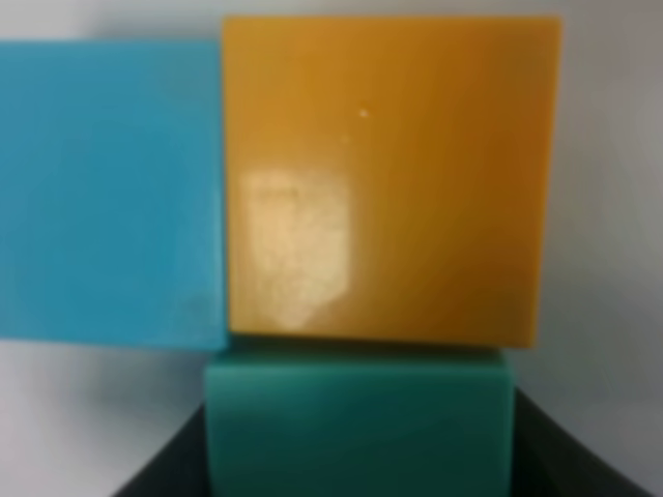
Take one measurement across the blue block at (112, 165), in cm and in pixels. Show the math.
Actual size ≈ 3.8 cm
Edge pixels: (112, 42), (112, 344)
Apparent size = 344 - 42 = 302 px
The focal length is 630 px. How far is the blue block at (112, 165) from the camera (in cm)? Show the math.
Depth = focal length · actual size / apparent size = 630 · 3.8 / 302 = 7.9 cm
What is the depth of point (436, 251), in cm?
7.7
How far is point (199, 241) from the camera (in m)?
0.08
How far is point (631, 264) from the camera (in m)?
0.11
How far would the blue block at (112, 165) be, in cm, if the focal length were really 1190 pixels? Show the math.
Depth = focal length · actual size / apparent size = 1190 · 3.8 / 302 = 15.0 cm
